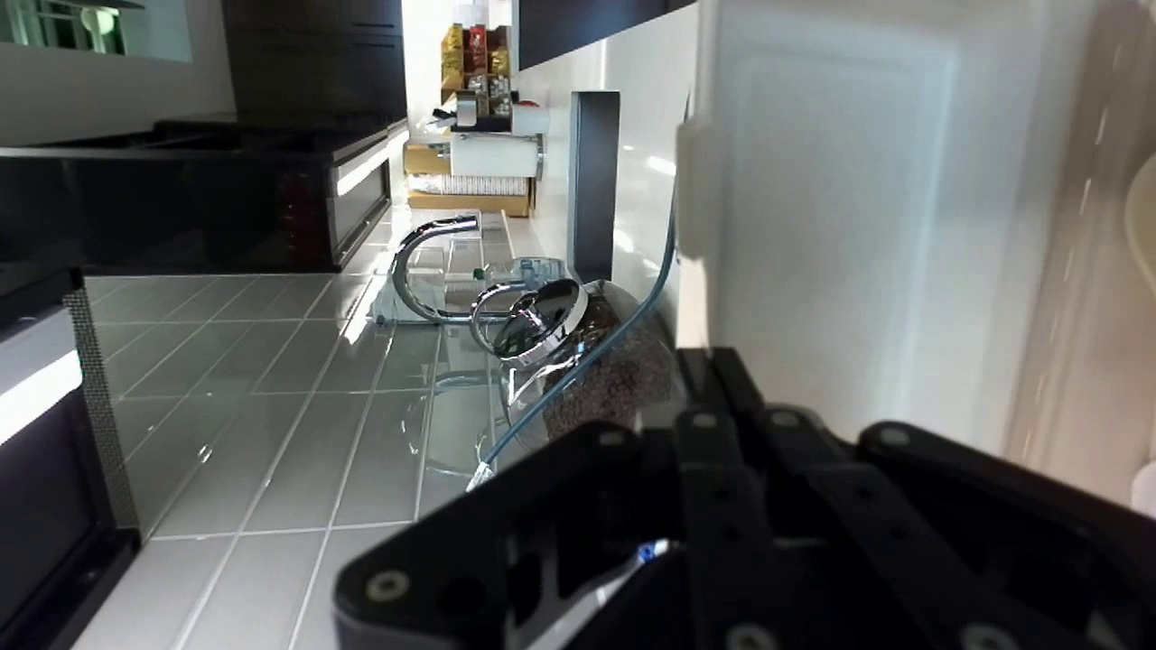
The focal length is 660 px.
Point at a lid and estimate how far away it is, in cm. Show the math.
Location: (547, 312)
Edges: (502, 359), (577, 284)
Size in pixels = √((577 - 502)² + (359 - 284)²) = 106 px
Real size ≈ 12.5 cm
Distance from the camera = focal length · real size / size in pixels = 660 · 12.5 / 106 = 77.8 cm
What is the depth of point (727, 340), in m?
0.196
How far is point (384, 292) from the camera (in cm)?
152.1
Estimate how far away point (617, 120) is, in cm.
109.2
